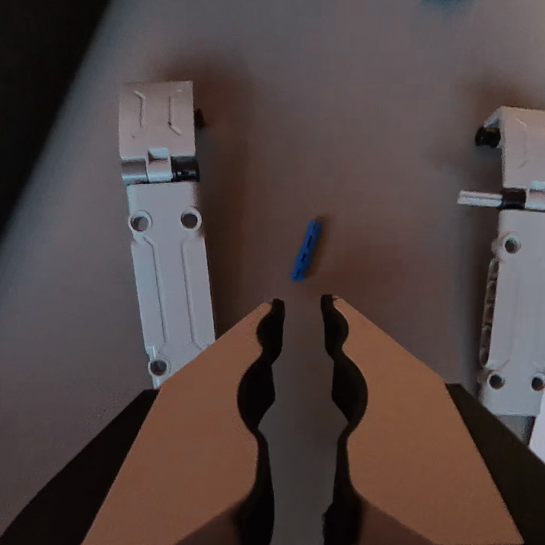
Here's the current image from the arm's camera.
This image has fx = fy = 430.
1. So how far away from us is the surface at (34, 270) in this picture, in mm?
171 millimetres.
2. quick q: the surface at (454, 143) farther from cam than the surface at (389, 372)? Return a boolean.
True
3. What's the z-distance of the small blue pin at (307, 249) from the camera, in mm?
167 millimetres.
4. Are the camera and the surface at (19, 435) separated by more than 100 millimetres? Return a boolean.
True
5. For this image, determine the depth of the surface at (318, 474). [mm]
146 millimetres.
